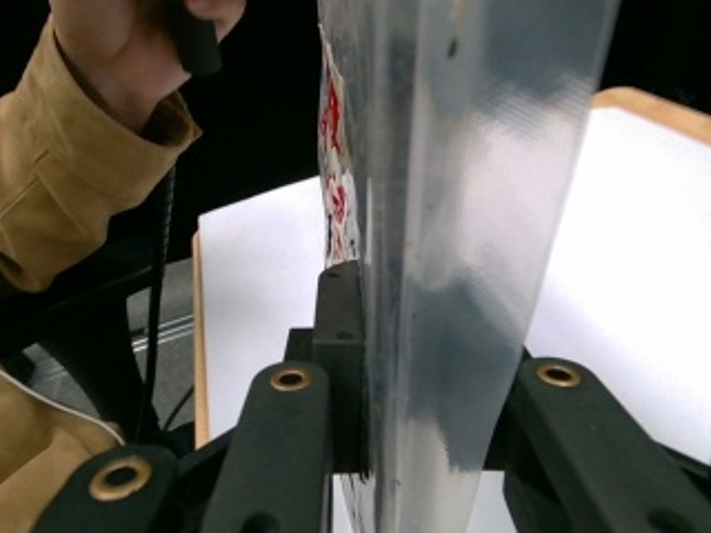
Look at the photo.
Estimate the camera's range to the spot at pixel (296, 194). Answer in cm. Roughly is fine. Approx. 56 cm
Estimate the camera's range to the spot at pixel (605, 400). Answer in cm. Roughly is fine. Approx. 7 cm
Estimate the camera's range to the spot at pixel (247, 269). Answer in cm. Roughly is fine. Approx. 47 cm
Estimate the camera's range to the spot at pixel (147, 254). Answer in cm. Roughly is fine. Approx. 50 cm
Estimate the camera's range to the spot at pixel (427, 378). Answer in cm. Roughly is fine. Approx. 7 cm
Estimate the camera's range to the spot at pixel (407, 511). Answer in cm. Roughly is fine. Approx. 8 cm
